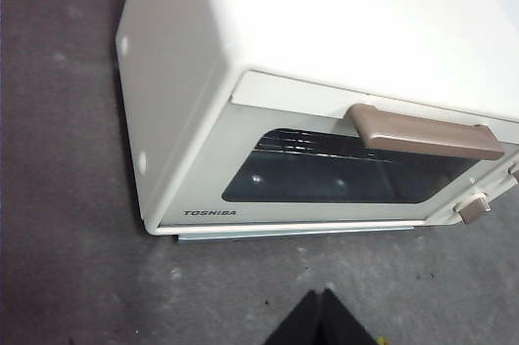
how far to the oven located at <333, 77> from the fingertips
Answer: 15.0 centimeters
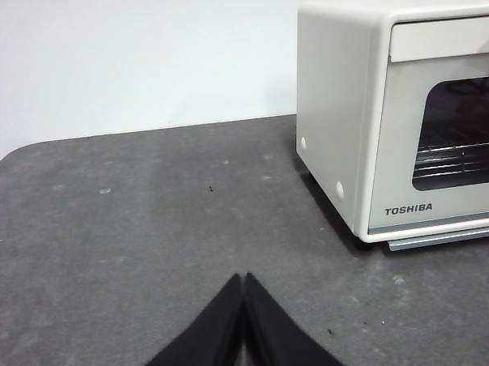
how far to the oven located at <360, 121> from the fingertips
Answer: 20.1 centimeters
